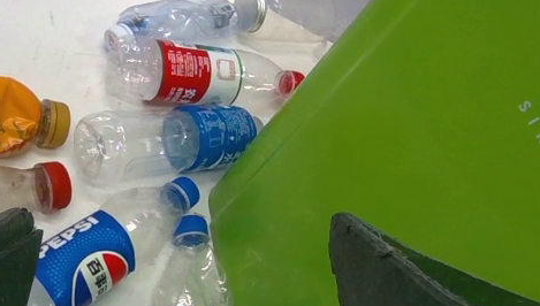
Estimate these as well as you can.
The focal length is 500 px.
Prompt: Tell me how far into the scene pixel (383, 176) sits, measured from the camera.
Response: approx. 29.5 centimeters

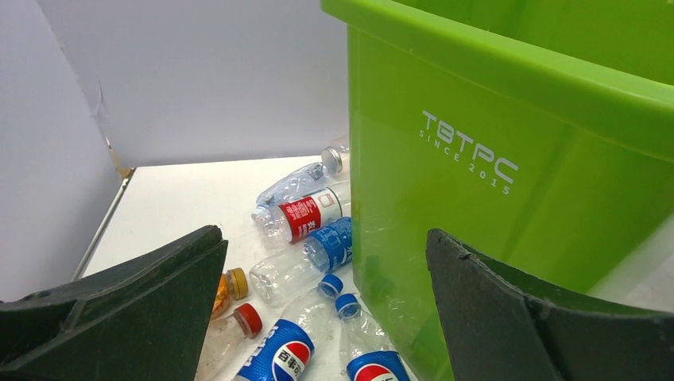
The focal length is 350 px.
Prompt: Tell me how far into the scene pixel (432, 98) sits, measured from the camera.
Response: approx. 21.1 centimeters

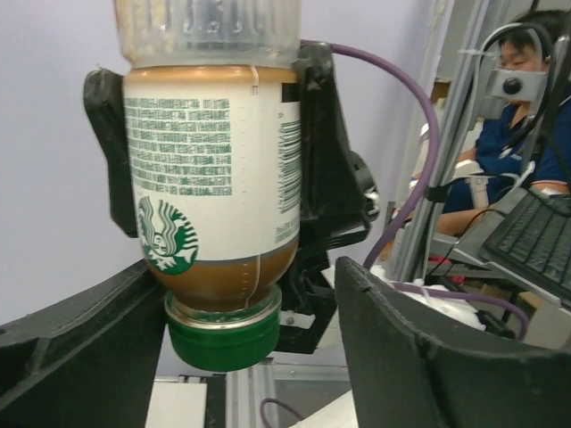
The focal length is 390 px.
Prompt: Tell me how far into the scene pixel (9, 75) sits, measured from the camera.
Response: approx. 51.5 centimeters

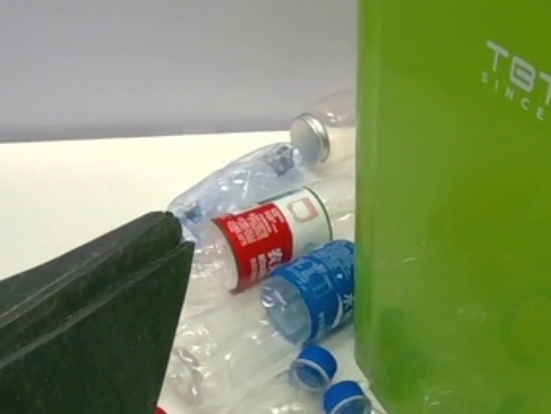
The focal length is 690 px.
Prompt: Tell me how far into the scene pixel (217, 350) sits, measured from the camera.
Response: approx. 55.1 centimeters

